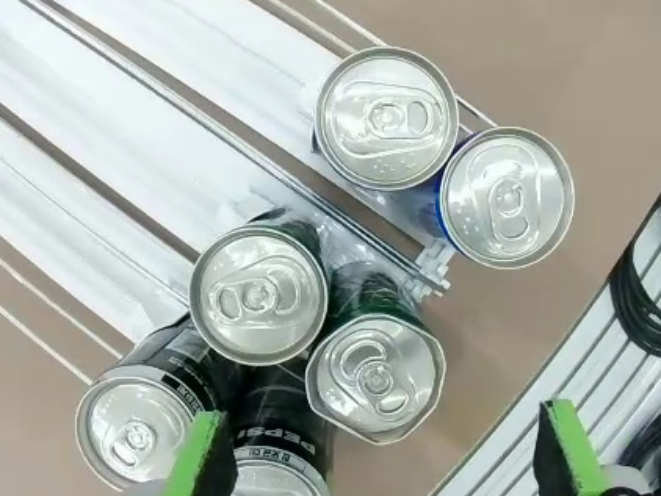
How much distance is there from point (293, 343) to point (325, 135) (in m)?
0.076

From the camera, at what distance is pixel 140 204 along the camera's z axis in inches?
13.12

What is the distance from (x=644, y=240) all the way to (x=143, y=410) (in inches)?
18.21

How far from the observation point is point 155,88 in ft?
1.073

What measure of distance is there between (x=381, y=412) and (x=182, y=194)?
0.190 metres

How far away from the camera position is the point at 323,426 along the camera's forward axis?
262 mm

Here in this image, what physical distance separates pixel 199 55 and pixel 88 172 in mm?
102

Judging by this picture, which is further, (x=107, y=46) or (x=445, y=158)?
(x=107, y=46)

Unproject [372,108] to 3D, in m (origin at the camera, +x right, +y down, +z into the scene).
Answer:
(0.015, -0.049, 0.195)

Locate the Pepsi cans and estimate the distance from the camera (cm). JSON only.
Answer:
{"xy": [133, 431], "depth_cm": 20.5}

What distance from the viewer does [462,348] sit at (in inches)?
13.81

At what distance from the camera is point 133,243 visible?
336mm

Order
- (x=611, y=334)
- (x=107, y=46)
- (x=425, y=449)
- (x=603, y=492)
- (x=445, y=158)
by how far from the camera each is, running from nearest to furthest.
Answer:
(x=603, y=492) < (x=445, y=158) < (x=107, y=46) < (x=425, y=449) < (x=611, y=334)

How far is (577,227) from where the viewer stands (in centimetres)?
34.1

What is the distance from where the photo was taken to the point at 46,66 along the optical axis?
12.80 inches

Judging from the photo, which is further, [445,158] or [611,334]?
[611,334]

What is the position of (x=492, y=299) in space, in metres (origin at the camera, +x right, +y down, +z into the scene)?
(0.102, 0.032, 0.347)

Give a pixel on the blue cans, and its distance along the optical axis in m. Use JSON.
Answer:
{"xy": [509, 194], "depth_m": 0.199}

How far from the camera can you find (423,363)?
0.677 ft
